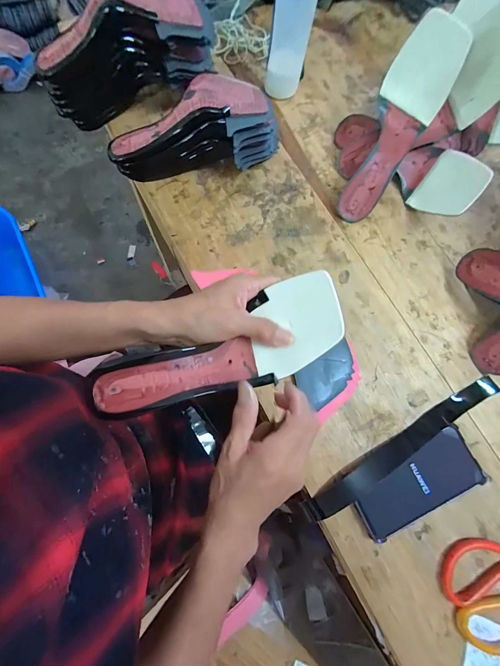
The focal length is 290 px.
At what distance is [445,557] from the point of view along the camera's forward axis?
14.34 inches

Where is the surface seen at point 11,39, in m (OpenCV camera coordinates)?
(-0.965, -1.185, 1.070)

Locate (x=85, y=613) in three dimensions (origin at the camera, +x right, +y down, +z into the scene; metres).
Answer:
(-0.101, 0.171, 0.171)

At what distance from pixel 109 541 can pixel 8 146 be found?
5.321 feet

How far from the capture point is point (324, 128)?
1.632 ft

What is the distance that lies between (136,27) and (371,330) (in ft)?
1.663

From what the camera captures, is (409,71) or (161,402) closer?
(161,402)

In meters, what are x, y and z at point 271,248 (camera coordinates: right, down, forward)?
(0.030, -0.128, 0.432)

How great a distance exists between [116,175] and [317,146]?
3.328ft

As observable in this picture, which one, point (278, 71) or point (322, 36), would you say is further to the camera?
point (322, 36)

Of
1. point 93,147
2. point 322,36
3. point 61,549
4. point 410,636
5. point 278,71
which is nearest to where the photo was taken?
point 61,549

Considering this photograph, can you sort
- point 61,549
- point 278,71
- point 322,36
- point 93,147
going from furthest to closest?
point 93,147
point 322,36
point 278,71
point 61,549

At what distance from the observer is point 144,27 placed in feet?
1.154

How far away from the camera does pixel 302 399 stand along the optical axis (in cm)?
25.6

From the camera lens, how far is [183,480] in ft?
1.429

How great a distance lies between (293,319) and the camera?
27.9 cm

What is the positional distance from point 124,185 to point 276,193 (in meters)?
0.964

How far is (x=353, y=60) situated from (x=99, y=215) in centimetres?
98.1

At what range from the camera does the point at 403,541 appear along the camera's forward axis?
1.211 feet

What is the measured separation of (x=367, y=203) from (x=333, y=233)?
2.57 inches

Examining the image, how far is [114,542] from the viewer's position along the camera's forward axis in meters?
0.205

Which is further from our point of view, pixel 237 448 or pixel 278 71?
pixel 278 71

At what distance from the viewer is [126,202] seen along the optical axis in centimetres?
112.3
